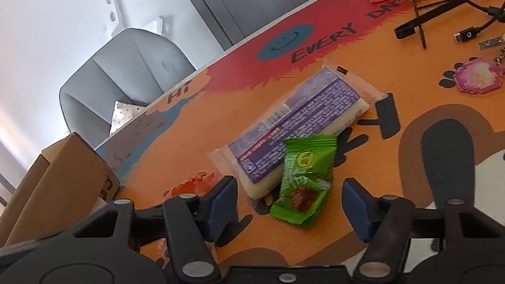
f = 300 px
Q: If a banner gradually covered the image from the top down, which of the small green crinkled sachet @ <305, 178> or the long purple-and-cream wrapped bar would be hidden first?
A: The long purple-and-cream wrapped bar.
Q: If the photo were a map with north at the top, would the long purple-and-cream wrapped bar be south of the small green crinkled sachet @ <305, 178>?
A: No.
